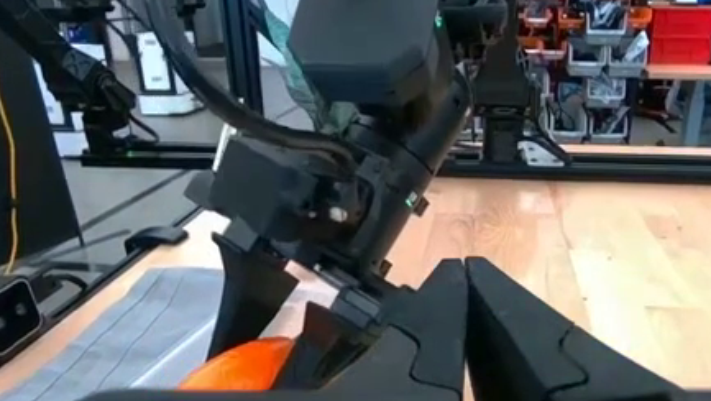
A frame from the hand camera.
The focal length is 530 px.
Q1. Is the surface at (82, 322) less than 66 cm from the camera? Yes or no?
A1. yes

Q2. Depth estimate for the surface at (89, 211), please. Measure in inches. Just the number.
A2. 113.1

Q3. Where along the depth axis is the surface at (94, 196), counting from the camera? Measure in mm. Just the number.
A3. 3073

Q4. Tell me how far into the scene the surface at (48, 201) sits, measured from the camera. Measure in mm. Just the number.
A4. 2435

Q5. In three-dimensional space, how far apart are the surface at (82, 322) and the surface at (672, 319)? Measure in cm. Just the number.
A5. 45.2

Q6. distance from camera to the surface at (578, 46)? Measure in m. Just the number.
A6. 1.968

